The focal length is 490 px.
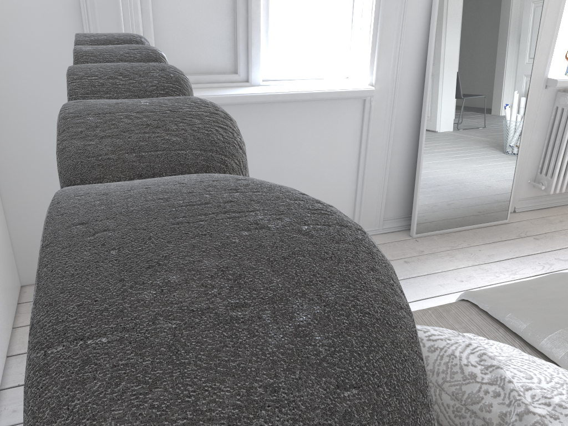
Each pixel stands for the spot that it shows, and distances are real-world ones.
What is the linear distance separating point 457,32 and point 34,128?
197 centimetres

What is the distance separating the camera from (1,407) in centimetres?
156

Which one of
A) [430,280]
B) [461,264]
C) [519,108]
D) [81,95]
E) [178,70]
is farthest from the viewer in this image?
[519,108]

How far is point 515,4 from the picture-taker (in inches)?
96.9

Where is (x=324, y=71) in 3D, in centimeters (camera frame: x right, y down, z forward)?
(20, -68, 241)

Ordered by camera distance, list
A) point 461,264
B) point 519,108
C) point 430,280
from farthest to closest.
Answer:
point 519,108
point 461,264
point 430,280

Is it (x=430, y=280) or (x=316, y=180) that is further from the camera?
(x=316, y=180)

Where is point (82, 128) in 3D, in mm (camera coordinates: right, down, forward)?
(-105, -43, 257)

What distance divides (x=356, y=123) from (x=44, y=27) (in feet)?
4.69

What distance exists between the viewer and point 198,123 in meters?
0.28

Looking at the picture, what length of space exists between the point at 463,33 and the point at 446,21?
12cm

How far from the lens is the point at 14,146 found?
6.44ft

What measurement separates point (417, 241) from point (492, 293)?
1437 millimetres

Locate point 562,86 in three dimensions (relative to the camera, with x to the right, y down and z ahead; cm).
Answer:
(154, -69, 272)

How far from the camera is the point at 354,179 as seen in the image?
8.50 feet

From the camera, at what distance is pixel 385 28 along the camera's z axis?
2294 millimetres

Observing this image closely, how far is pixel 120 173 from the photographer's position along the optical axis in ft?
0.75

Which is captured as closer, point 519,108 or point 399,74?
point 399,74

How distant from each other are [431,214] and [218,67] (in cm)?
139

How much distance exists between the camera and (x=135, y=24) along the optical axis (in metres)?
2.00

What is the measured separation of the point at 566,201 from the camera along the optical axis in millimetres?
3210

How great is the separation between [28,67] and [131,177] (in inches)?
76.6

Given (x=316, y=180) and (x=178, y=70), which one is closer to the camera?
(x=178, y=70)
